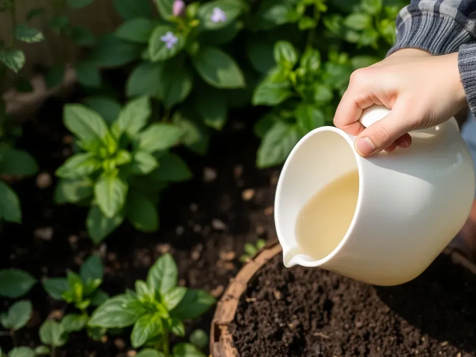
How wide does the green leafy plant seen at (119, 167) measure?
Something like 17.4 cm.

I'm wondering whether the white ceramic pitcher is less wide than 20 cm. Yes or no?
Yes.

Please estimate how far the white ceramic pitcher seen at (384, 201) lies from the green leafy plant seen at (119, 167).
Estimated: 41.8 cm.

